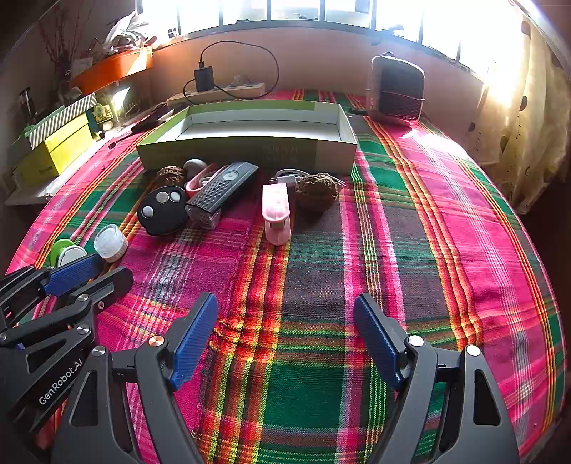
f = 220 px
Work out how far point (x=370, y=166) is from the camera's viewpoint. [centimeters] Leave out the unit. 21.8
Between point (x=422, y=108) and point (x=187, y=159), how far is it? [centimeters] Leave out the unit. 65.0
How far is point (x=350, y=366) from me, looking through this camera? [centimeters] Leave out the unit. 9.6
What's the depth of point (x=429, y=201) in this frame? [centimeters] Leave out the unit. 18.5
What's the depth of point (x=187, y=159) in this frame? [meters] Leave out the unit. 0.210
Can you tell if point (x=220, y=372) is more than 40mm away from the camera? Yes
